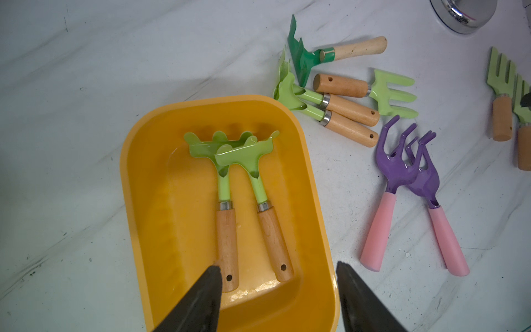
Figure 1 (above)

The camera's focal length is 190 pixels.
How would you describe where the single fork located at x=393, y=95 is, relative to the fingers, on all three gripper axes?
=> right by 18.9 centimetres, up by 4.9 centimetres, forward by 24.7 centimetres
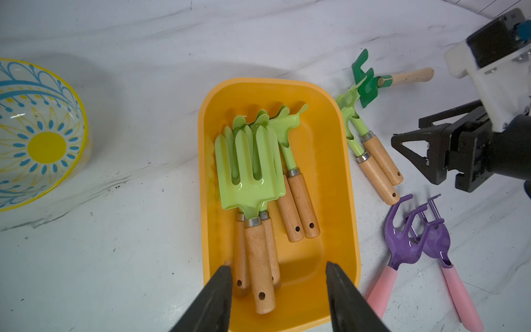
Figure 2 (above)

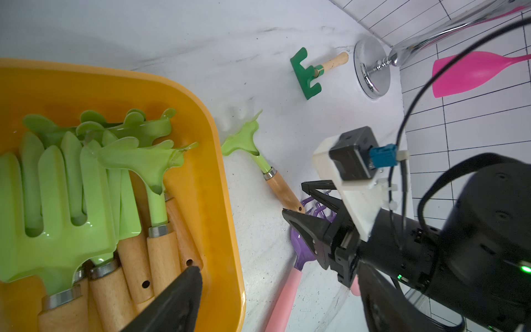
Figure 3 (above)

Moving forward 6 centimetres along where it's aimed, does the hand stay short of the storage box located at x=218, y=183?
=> yes
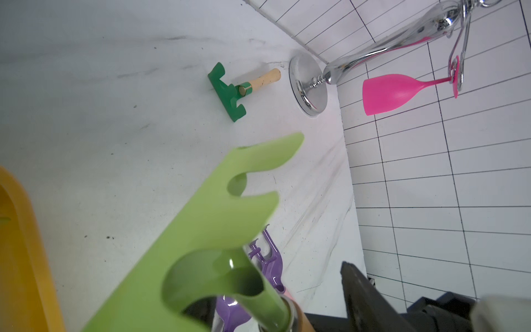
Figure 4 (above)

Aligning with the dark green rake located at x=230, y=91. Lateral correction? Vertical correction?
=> left by 6.5 centimetres, up by 5.6 centimetres
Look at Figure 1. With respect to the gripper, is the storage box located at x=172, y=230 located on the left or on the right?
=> left
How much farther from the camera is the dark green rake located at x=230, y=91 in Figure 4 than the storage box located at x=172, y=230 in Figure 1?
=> 7.1 centimetres
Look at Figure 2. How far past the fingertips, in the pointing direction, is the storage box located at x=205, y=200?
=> 7.9 centimetres
